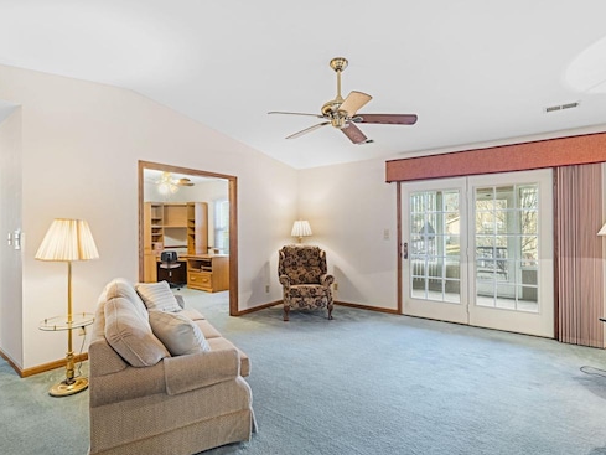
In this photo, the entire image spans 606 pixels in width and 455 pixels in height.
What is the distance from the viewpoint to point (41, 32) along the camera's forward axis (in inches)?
104

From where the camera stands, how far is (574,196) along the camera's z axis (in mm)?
4150

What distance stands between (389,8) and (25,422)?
3850mm

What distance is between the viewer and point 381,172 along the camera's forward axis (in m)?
5.63

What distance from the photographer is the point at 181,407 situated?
2033 mm

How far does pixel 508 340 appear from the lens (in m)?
4.28

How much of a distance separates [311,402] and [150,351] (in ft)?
4.61

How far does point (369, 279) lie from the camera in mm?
5803

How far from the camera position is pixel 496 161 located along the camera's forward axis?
4.58 meters

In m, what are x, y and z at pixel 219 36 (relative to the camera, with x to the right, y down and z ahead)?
(-0.68, -1.55, 2.82)

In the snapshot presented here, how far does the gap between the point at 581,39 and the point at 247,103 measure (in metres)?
3.08

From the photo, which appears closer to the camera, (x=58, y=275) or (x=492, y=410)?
(x=492, y=410)

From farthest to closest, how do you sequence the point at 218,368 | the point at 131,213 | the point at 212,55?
the point at 131,213, the point at 212,55, the point at 218,368

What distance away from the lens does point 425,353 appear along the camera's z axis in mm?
3805

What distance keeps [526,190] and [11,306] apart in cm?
600

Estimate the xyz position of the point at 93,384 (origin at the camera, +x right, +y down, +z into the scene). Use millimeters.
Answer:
(-1104, 827, 1809)

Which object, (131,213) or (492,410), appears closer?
(492,410)

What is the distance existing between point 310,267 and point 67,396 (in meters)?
3.78

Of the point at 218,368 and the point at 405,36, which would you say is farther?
the point at 405,36

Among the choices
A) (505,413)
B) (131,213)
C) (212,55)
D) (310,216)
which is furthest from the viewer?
(310,216)

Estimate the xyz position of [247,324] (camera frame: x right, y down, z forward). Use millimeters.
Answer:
(-799, 1367, 4942)

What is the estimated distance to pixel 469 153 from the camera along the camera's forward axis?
15.7ft

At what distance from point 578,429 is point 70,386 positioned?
3859mm
